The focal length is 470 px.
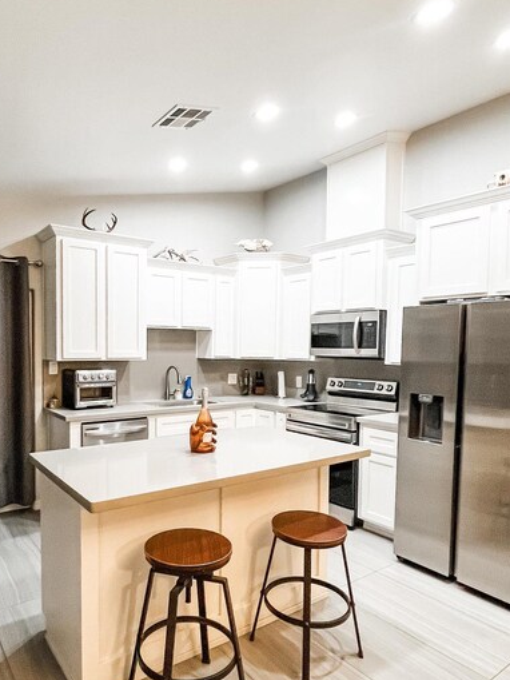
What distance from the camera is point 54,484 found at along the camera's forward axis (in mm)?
1943

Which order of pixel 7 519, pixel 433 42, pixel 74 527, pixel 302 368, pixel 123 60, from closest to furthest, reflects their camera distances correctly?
pixel 74 527 → pixel 123 60 → pixel 433 42 → pixel 7 519 → pixel 302 368

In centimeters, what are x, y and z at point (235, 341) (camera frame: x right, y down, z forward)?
(-24, 3, 501)

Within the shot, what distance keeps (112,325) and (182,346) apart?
3.56 ft

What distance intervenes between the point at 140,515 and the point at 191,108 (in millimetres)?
2421

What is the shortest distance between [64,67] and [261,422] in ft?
11.2

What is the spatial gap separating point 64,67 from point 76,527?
2086mm

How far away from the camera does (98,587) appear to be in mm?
1797

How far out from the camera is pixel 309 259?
516 centimetres

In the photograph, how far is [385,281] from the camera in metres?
4.11

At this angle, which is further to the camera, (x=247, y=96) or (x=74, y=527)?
(x=247, y=96)

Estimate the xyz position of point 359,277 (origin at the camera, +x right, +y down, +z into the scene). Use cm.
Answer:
(87, -52, 426)

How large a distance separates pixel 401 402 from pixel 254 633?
175 centimetres

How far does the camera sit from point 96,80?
2.38 m

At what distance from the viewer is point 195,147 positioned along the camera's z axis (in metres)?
3.68

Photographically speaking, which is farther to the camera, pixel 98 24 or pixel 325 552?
pixel 325 552

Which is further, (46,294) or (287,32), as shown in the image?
(46,294)

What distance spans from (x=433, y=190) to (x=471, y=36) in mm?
1445

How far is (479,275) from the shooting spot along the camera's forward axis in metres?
3.18

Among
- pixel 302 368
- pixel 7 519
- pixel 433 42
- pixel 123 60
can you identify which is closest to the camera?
pixel 123 60

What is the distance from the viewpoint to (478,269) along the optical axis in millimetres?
3184

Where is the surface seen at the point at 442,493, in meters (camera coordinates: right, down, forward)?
(1.16, 0.98, 3.08)

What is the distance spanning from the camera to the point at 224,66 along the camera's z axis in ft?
8.33
